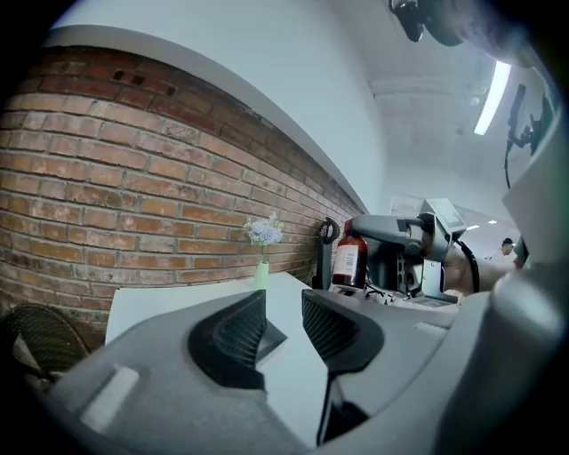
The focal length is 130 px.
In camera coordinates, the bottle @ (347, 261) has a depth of 0.17 m.
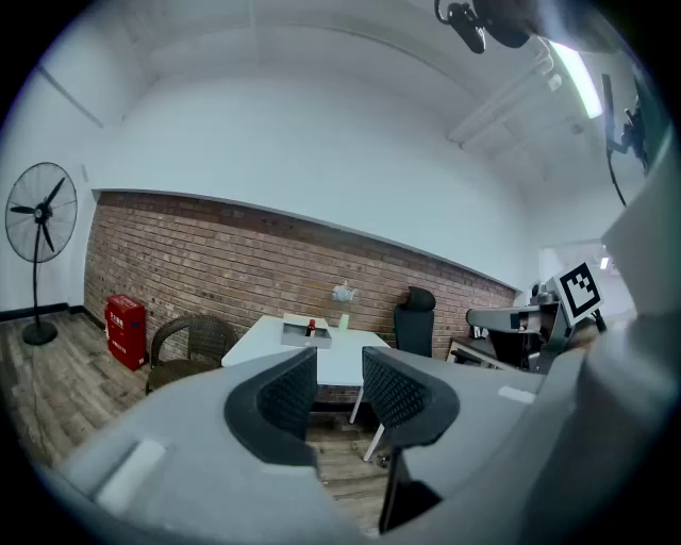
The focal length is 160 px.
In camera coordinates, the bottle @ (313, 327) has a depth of 0.79 m.
